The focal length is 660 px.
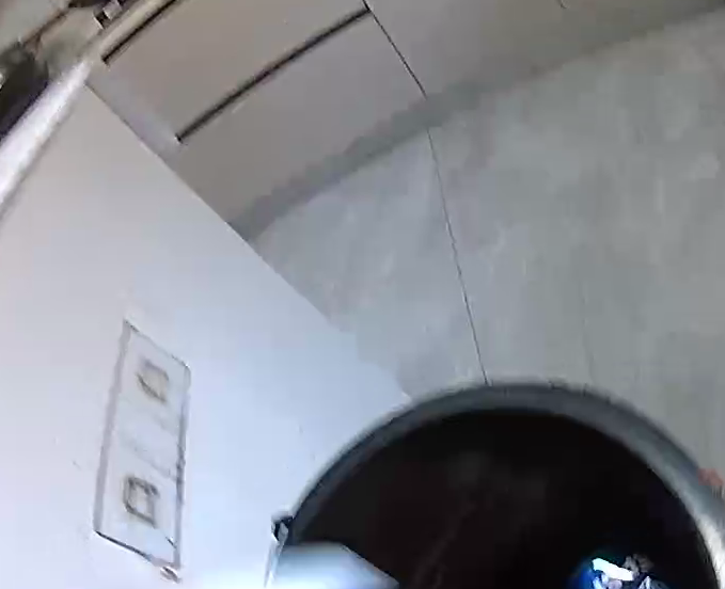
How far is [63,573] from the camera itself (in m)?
0.345

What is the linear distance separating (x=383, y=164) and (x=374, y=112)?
6.32 inches

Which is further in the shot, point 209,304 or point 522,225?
point 522,225

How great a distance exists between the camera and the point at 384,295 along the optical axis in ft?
5.047

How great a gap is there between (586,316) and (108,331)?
90.7 cm

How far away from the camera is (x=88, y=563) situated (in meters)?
0.367

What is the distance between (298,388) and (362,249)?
999mm

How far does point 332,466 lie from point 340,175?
1.752m

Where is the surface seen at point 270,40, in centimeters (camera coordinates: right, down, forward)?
(-28.1, -69.3, 168.9)

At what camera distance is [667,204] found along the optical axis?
1227 mm

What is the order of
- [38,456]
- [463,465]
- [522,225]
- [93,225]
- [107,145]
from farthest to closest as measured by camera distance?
[522,225] → [107,145] → [93,225] → [38,456] → [463,465]

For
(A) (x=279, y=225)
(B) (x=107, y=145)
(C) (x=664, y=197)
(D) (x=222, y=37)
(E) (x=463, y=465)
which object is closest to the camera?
(E) (x=463, y=465)

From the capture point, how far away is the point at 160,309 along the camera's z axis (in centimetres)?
57.9

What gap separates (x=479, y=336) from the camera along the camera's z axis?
4.210 feet

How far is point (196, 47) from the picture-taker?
1.672 metres

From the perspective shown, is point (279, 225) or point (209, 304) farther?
point (279, 225)

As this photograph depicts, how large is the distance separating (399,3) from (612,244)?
0.898 m

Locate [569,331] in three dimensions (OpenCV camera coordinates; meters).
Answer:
(0.377, 0.063, 1.166)

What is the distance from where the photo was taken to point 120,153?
2.036 ft

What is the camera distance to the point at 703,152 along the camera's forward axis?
1267mm

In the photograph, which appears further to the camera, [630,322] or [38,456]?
[630,322]

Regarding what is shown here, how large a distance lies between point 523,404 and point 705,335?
0.861m

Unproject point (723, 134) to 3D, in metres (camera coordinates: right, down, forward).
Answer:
(0.748, -0.392, 1.268)
